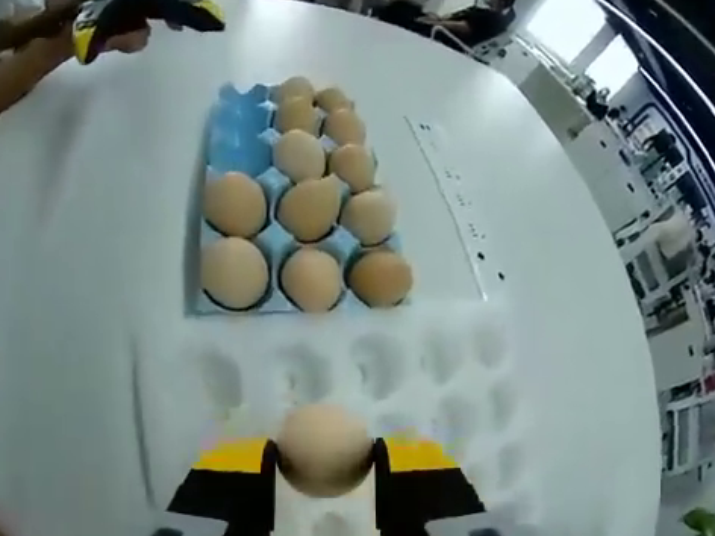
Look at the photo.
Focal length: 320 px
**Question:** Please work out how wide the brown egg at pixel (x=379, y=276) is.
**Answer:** The brown egg at pixel (x=379, y=276): about 4.0cm.

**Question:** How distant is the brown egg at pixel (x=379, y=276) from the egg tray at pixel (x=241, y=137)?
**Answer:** 16.4cm

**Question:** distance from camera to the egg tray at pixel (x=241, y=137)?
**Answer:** It's about 24.1cm away.

